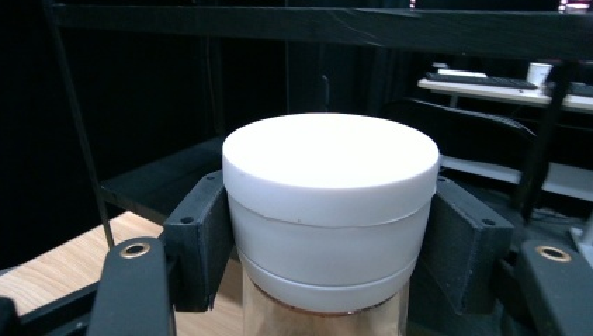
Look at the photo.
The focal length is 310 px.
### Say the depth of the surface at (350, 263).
About 69 mm.

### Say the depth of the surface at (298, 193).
About 62 mm.

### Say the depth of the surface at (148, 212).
About 310 mm.

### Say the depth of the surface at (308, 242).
About 67 mm.

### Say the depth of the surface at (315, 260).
About 69 mm.

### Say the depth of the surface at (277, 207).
About 65 mm.

